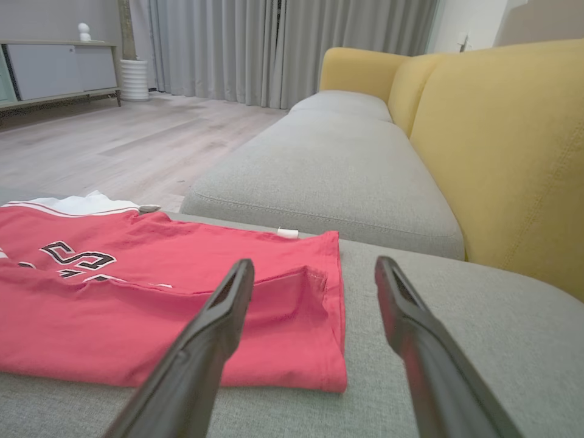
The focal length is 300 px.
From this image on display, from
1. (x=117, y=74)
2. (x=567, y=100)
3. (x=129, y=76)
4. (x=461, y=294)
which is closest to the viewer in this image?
(x=461, y=294)

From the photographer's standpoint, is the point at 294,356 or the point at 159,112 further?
the point at 159,112

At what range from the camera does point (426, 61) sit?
1.461 m

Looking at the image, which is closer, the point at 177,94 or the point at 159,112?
the point at 159,112

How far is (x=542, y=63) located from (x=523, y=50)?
0.537 feet

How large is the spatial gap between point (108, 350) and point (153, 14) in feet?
13.625

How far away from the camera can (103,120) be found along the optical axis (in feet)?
7.547

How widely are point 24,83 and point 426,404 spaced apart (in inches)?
104.56

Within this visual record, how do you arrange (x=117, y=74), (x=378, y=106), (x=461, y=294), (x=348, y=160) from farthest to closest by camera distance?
(x=117, y=74), (x=378, y=106), (x=348, y=160), (x=461, y=294)

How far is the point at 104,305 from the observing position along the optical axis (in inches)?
9.20

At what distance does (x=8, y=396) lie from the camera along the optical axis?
17.3 centimetres

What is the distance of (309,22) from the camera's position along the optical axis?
316.0 cm

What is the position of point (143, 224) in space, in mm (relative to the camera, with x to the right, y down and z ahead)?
(-163, 6, 337)

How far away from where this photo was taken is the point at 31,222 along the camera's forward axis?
0.335 metres

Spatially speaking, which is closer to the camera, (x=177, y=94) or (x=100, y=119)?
(x=100, y=119)

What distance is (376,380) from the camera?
0.664 feet

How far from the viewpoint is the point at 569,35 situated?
86.2cm

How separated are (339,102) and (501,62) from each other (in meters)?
1.213

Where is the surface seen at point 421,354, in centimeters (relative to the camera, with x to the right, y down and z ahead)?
(3.1, 3.2, 6.7)

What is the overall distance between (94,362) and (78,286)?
0.080m

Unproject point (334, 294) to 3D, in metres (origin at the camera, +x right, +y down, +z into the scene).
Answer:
(0.038, 0.069, 0.267)

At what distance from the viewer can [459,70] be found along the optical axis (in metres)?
0.924

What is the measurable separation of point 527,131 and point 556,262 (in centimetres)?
21.5
